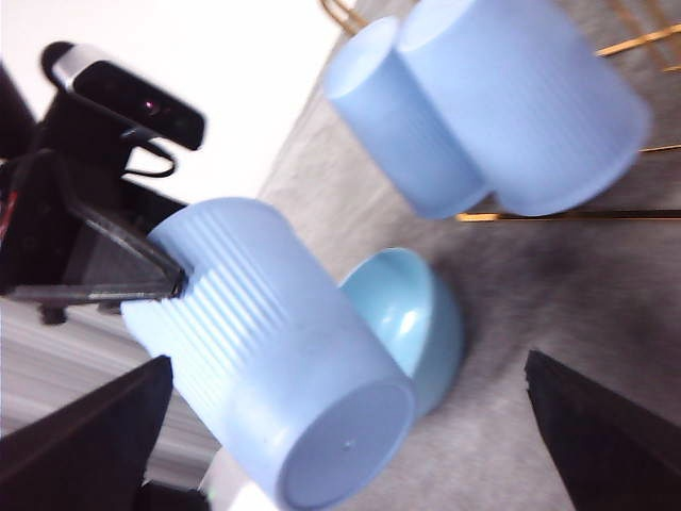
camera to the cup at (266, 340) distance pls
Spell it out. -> Seventeen centimetres
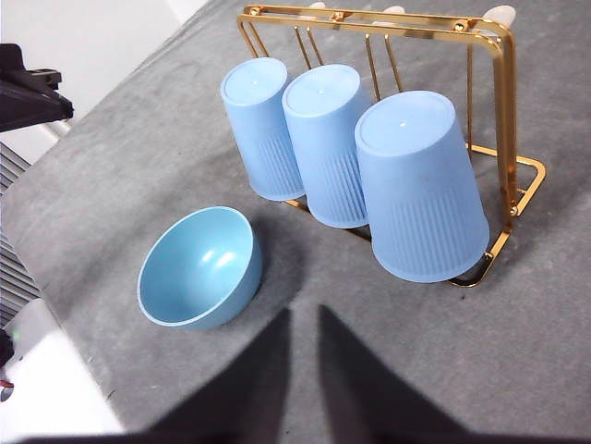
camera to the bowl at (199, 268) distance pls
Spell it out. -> Forty-two centimetres
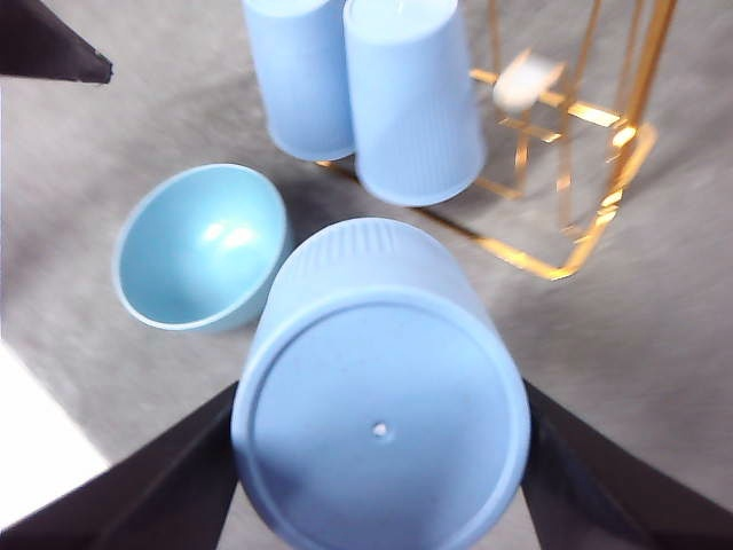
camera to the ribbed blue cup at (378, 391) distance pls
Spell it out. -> Nine centimetres
